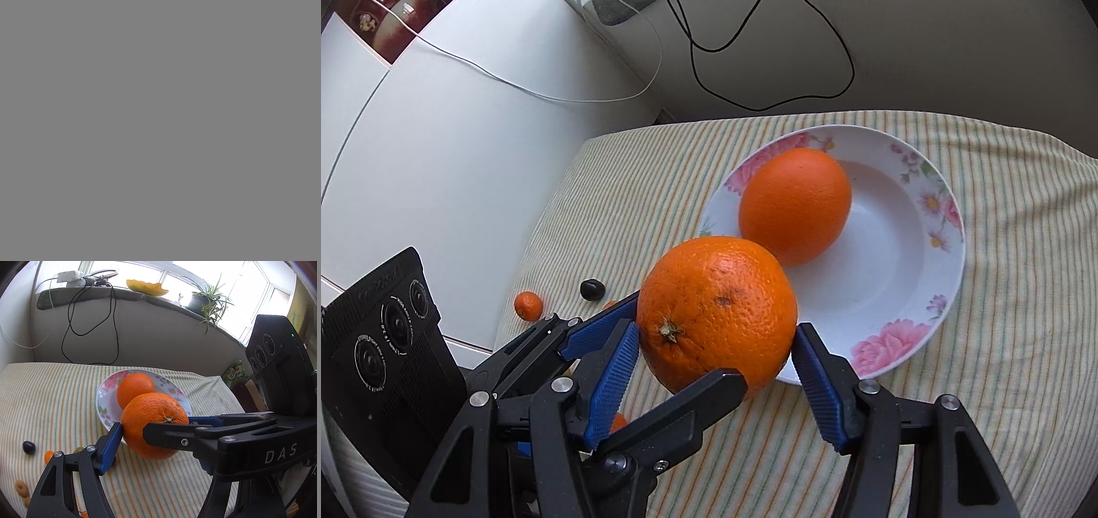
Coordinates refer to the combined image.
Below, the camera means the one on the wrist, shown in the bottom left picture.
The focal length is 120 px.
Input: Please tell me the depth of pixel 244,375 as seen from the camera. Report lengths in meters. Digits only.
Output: 0.708
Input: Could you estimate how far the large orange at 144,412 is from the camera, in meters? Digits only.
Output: 0.106
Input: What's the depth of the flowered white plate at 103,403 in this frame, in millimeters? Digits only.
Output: 181
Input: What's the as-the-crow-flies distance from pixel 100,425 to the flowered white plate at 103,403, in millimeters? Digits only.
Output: 37
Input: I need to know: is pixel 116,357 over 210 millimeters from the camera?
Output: Yes
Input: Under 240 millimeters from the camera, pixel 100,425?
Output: Yes
